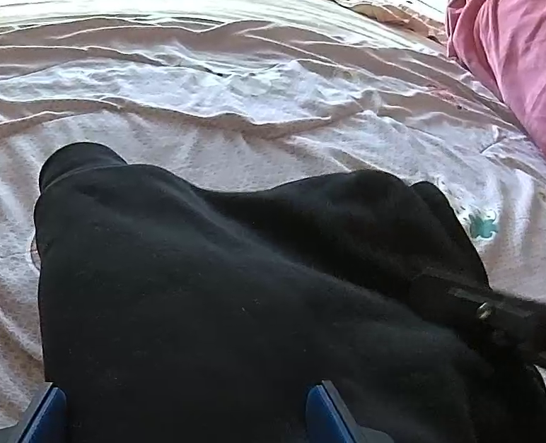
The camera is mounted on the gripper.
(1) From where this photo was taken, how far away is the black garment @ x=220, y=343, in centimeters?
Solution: 12.2cm
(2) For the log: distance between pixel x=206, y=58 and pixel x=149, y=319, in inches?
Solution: 15.4in
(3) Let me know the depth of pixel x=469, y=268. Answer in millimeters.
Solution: 197mm
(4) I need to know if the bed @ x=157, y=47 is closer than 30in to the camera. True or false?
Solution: True
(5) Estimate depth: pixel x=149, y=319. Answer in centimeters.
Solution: 12.2cm
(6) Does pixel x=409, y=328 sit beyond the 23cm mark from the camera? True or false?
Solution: False
